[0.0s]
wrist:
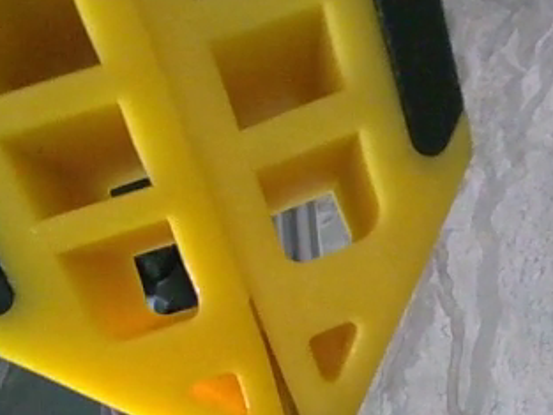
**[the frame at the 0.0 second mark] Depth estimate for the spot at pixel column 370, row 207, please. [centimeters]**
The spot at pixel column 370, row 207 sits about 6.8cm away.

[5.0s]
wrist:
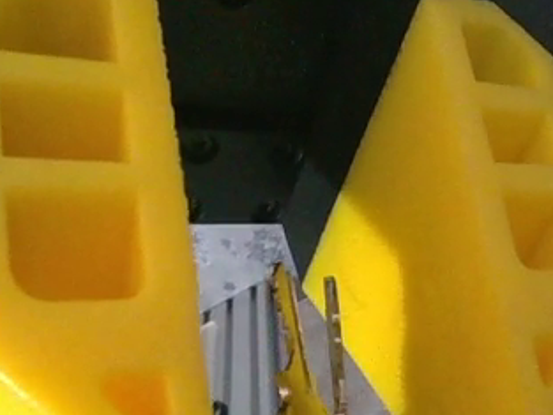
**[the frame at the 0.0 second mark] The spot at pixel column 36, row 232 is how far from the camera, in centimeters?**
Approximately 6.2cm.

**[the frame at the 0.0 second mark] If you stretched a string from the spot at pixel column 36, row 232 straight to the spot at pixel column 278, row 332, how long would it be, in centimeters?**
Roughly 2.4cm.

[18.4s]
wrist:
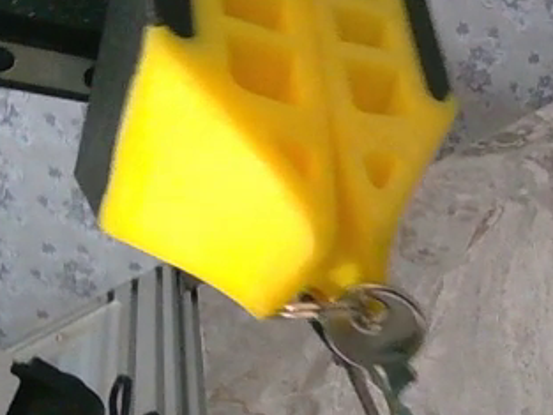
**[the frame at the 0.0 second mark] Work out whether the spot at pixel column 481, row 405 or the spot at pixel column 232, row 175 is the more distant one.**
The spot at pixel column 481, row 405 is the more distant one.

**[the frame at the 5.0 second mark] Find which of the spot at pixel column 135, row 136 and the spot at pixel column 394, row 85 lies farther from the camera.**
The spot at pixel column 394, row 85, by depth.

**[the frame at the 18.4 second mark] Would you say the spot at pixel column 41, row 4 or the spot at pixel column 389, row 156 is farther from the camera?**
The spot at pixel column 41, row 4 is more distant.

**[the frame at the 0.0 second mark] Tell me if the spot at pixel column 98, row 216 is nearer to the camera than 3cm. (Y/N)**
N

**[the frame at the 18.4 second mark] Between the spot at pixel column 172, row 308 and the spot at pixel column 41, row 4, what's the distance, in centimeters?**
About 55.4cm, straight-line.

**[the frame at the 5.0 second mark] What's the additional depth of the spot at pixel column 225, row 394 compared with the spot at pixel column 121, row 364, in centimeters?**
Looks like 56.1cm.

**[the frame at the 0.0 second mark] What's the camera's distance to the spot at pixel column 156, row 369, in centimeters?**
I'd say 6.7cm.

